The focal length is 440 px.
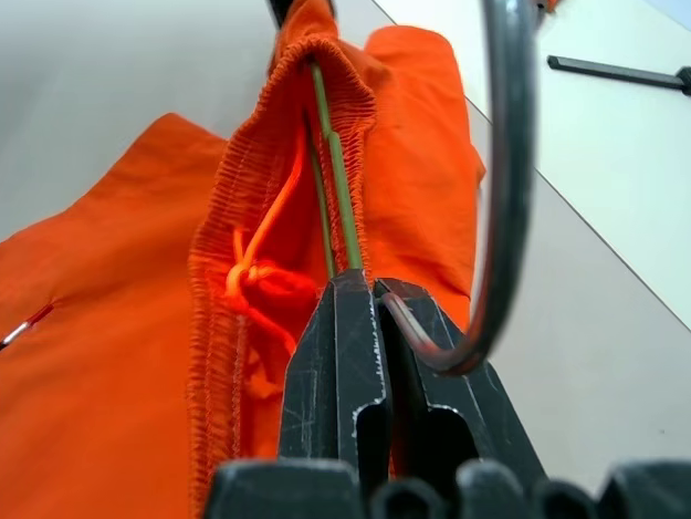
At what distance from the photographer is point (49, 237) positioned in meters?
0.22

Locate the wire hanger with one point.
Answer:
(343, 198)

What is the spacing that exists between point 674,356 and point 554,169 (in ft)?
0.54

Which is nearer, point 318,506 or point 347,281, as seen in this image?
point 318,506

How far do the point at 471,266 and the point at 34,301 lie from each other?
8.57 inches

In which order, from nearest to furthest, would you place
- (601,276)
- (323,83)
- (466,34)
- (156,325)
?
(323,83) → (156,325) → (601,276) → (466,34)

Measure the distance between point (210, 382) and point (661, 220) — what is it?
0.37m

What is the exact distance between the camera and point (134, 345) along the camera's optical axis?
0.20 metres

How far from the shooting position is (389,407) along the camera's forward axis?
0.06 m

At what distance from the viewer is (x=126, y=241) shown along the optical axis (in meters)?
0.23

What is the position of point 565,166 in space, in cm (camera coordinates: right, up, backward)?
(18.3, 7.8, -36.6)

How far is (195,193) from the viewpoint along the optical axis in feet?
0.81

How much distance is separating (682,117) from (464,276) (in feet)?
1.26

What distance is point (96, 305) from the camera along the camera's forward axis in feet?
0.69

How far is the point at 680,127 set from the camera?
0.43m

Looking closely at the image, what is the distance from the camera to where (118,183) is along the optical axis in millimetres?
245

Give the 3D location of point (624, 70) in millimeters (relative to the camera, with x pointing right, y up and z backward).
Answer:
(292, 198, -460)
